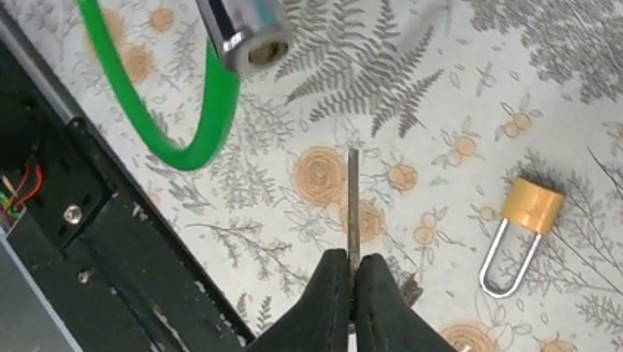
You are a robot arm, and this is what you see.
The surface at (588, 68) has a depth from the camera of 13.8 inches.
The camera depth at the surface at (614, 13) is 13.6 inches.
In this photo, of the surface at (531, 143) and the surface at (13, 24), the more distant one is the surface at (13, 24).
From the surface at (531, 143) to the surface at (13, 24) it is 17.1 inches.
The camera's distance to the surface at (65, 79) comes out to 20.6 inches.
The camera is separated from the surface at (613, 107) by 13.6 inches.
